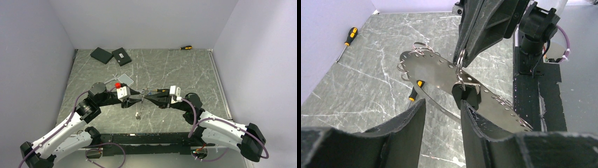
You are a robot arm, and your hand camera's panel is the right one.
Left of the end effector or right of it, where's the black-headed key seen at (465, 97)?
right
